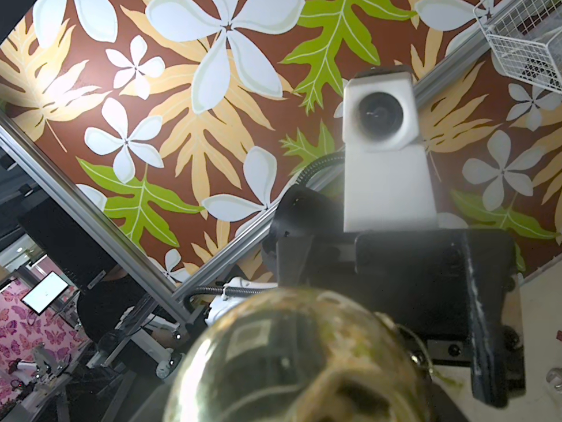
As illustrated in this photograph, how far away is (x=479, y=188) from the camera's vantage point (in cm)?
73.4

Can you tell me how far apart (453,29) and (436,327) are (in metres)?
0.596

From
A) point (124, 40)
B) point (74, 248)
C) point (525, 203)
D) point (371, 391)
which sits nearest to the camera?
point (371, 391)

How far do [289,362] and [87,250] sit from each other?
94.8 cm

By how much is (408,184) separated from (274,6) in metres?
0.538

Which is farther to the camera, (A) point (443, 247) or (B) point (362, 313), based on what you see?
(A) point (443, 247)

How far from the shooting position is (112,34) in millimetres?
661

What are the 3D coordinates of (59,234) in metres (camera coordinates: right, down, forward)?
(-0.489, 0.044, 0.885)

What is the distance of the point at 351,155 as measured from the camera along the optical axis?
0.676 feet

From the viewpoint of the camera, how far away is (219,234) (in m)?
0.781

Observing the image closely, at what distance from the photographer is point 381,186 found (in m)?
0.206

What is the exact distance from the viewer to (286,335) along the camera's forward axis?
0.241ft

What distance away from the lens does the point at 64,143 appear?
73.1 centimetres

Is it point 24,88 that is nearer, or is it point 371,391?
point 371,391

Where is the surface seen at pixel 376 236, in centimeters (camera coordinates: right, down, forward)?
(4.8, 1.1, 19.3)

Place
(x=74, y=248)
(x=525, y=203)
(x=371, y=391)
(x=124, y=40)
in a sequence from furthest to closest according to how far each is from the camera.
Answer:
(x=74, y=248) → (x=525, y=203) → (x=124, y=40) → (x=371, y=391)

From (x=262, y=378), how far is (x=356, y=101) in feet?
0.469

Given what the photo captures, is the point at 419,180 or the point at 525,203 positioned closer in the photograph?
the point at 419,180

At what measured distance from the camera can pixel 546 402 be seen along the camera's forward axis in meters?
0.572

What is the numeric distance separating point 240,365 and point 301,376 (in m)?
0.012

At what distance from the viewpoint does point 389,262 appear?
19.3 centimetres

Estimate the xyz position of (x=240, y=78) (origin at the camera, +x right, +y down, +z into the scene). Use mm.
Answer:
(-70, -220, 677)

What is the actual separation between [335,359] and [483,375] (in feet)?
0.284
